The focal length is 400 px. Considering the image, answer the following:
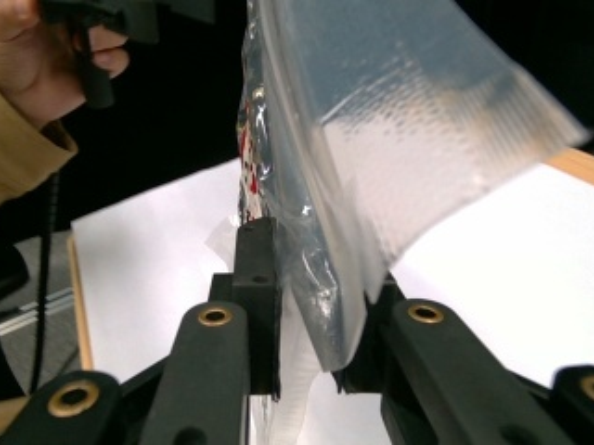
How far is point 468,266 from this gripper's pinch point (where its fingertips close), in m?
0.30

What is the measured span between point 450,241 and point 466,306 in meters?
0.07

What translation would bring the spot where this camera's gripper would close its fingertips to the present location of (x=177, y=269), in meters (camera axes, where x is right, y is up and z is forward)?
(-0.119, -0.041, 0.283)

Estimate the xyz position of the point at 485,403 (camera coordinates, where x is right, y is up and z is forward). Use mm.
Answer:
(24, -23, 54)

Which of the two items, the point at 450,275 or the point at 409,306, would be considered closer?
the point at 409,306

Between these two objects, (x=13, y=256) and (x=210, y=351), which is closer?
(x=210, y=351)

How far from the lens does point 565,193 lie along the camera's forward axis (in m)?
0.43

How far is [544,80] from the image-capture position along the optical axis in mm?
1386

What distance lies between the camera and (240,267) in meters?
0.08

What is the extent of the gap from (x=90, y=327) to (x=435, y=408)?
37.2cm

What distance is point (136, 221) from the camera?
0.46 meters

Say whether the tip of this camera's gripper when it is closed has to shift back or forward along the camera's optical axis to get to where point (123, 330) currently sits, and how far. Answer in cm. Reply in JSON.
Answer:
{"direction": "forward", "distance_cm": 23.7}

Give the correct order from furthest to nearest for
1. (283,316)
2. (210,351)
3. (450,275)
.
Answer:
1. (450,275)
2. (283,316)
3. (210,351)

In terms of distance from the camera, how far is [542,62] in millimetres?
1356

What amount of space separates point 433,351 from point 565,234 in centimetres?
39.1

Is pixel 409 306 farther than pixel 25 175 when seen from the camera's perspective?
No

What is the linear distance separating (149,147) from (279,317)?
816mm

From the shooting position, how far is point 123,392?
0.196 feet

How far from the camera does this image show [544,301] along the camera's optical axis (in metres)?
0.34

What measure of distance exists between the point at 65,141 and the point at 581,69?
4.885 feet

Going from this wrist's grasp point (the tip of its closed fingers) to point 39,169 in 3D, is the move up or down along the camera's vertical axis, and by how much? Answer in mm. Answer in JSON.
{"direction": "up", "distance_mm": 54}

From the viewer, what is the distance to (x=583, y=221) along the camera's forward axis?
0.40m

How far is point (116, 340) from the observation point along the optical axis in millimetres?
343

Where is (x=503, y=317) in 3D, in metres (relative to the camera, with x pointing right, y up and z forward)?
(0.160, -0.075, 0.328)

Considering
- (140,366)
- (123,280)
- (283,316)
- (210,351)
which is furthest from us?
(123,280)

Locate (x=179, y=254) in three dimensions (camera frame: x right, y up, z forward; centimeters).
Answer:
(-12.3, -3.4, 41.1)

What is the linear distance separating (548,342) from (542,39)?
52.56 inches
